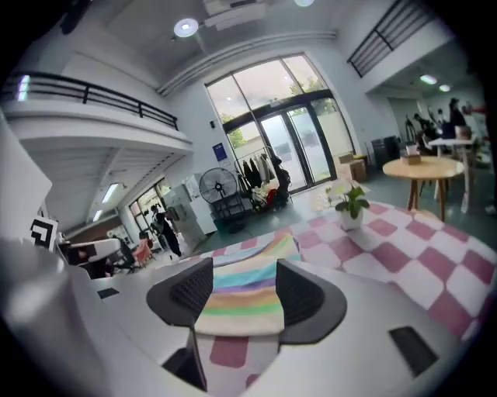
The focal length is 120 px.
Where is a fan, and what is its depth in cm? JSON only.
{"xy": [218, 186], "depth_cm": 250.4}
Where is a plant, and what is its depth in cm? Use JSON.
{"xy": [349, 193], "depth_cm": 22.9}
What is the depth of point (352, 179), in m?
2.186
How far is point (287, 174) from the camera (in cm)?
284.8
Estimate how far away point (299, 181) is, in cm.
322.4
